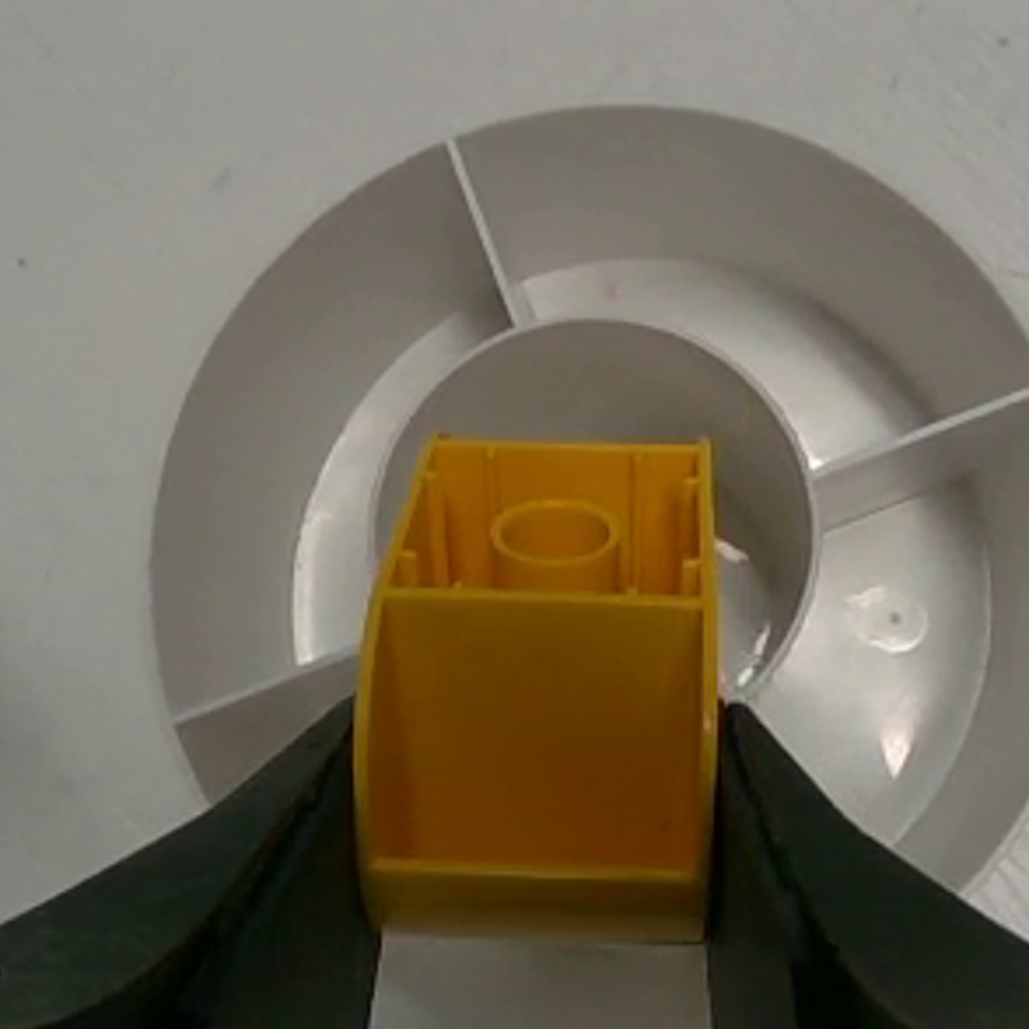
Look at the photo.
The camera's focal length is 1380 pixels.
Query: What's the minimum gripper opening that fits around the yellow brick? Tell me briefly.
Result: Around 1.3 in across.
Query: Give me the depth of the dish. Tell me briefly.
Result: Around 9.9 in.
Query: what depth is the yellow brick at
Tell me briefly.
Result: 5.0 in.
